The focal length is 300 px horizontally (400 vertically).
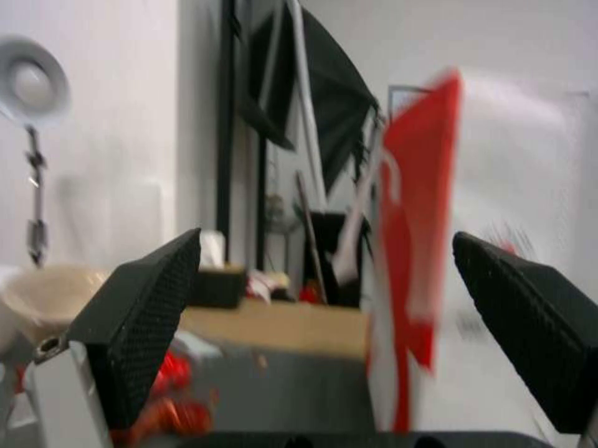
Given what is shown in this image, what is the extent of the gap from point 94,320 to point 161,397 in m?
0.42

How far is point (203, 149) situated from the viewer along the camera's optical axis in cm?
98.5

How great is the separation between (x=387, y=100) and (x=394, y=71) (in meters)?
0.19

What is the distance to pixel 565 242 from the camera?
0.19 meters

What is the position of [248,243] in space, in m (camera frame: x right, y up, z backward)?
(-0.234, -0.071, -1.352)

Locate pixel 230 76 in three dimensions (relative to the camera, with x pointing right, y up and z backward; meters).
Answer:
(-0.217, 0.340, -0.927)

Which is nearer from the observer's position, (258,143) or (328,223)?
(258,143)

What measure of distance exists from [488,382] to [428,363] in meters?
0.04

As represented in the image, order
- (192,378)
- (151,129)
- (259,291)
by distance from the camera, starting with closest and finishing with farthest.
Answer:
(192,378)
(151,129)
(259,291)

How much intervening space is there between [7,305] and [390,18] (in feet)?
9.06

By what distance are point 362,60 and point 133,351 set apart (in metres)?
2.77

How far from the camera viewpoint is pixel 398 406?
0.859ft

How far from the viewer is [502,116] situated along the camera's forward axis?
0.628ft

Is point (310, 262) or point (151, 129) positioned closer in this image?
point (151, 129)

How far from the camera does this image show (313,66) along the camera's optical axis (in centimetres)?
125.2

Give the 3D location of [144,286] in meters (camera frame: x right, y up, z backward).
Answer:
(-0.044, -0.013, -0.084)

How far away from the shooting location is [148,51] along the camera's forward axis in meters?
0.83

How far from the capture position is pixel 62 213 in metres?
0.89

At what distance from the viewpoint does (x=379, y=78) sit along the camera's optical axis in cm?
254.8

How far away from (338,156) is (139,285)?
130.7 centimetres

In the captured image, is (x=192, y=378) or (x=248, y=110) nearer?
(x=192, y=378)

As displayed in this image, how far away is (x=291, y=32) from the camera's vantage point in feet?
3.92

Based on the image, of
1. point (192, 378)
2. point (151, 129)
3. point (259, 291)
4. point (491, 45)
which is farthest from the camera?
point (491, 45)
